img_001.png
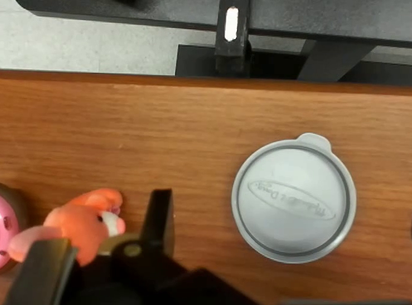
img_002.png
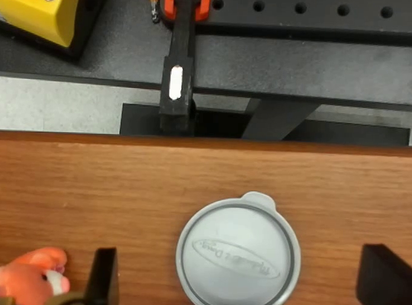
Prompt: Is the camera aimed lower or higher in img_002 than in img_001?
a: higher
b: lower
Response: a

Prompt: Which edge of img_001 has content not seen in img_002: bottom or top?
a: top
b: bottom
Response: b

